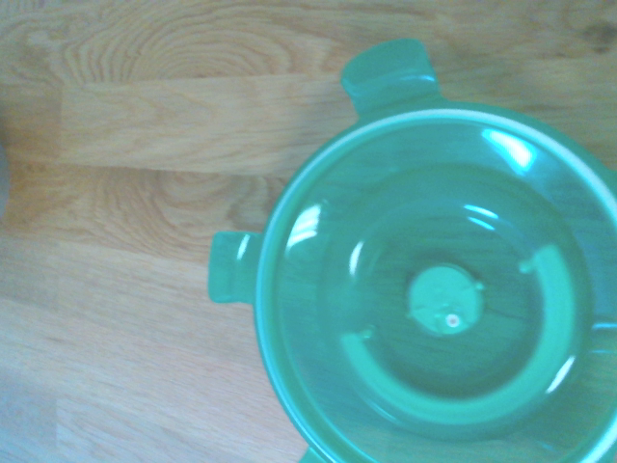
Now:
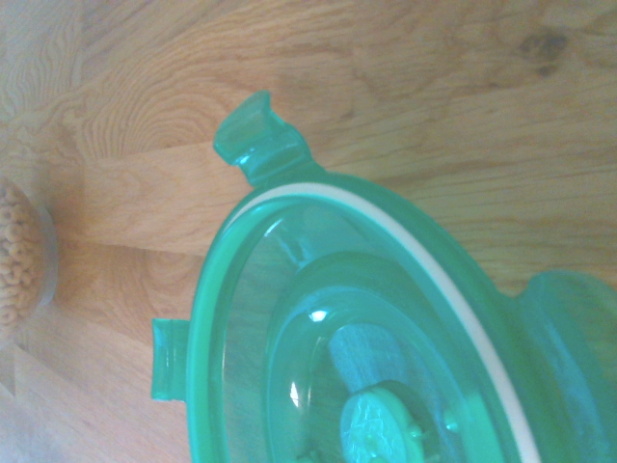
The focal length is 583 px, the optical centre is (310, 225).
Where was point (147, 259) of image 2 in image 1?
[162, 180]
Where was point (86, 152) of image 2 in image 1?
[66, 74]
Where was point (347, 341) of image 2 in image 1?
[415, 236]
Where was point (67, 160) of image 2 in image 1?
[32, 80]
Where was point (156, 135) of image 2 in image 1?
[184, 64]
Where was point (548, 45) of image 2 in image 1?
[604, 34]
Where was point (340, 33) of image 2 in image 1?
[424, 0]
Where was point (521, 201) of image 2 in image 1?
[575, 133]
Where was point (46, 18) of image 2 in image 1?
out of view
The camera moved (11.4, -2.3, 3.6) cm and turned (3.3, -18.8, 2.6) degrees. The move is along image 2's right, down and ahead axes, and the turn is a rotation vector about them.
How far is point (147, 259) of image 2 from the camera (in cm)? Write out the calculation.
Same point in image 1: (162, 180)
Lens distortion: small
Corrected for the turn = (162, 180) rotated by (-3.3, 18.8, -2.6) degrees = (355, 217)
Shift in x = 355 - 147 = 208 px
Pixels from centre = 355 - 310 = 45 px
Depth = (focal length * move right - pixels from centre * move ahead) / shift = (583 * 11.4 - 45 * 3.6) / 208 = (6646.2 - 162) / 208 = 6484.2 / 208 = 31.2 cm
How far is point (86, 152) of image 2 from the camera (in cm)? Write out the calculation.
Same point in image 1: (66, 74)
Lens distortion: small
Corrected for the turn = (66, 74) rotated by (-3.3, 18.8, -2.6) degrees = (267, 126)
Shift in x = 267 - 86 = 181 px
Pixels from centre = 267 - 310 = -43 px
Depth = (focal length * move right - pixels from centre * move ahead) / shift = (583 * 11.4 - (-43) * 3.6) / 181 = (6646.2 - (-154.8)) / 181 = 6801 / 181 = 37.6 cm
